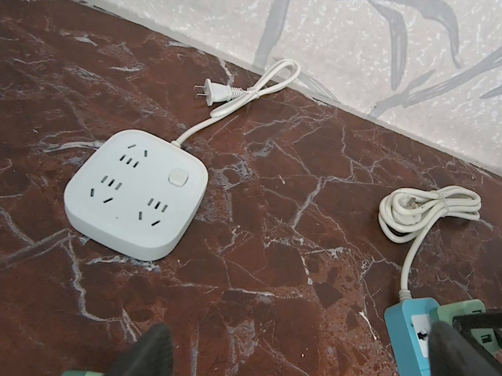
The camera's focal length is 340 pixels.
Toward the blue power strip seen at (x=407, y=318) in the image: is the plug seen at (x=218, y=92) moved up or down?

down

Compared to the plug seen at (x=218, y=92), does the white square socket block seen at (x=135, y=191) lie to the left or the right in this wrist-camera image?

left

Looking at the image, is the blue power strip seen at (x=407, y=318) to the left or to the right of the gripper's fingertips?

right

